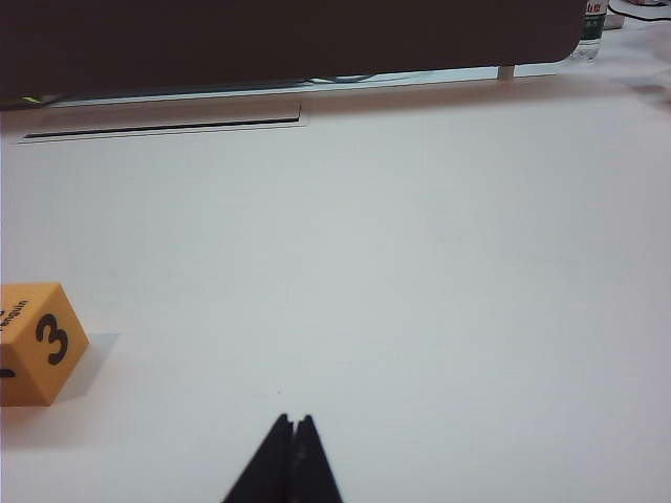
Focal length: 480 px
yellow block position in the image	[33, 343]
